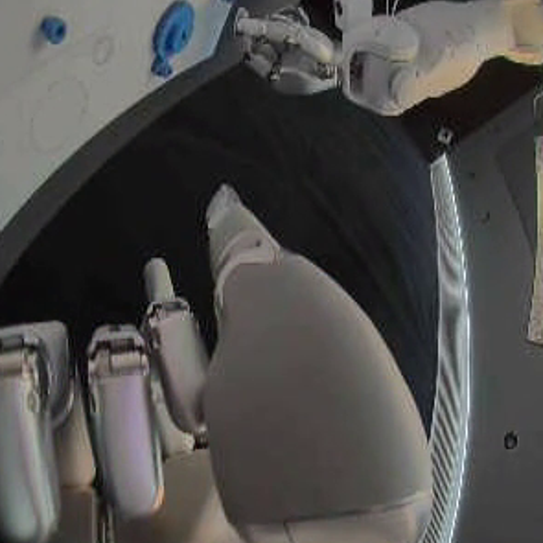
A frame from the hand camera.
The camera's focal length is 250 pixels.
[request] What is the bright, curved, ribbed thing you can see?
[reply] A glowing, ribbed curved strip
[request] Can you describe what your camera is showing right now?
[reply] I see a close view of a robot hand with a large grey thumb and metallic fingers, another robot hand at the top, and part of a pale surface with blue objects on it, against a dark background.
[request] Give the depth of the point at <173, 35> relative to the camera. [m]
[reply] 0.222
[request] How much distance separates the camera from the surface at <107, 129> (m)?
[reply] 0.264
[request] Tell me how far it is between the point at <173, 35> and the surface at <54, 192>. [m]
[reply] 0.203
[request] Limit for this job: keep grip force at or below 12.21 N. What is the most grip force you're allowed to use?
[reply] 12.21 N
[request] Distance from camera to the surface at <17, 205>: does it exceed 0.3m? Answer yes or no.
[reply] no
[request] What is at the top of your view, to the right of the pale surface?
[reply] It is another robot hand attached to a light-coloured robot arm.
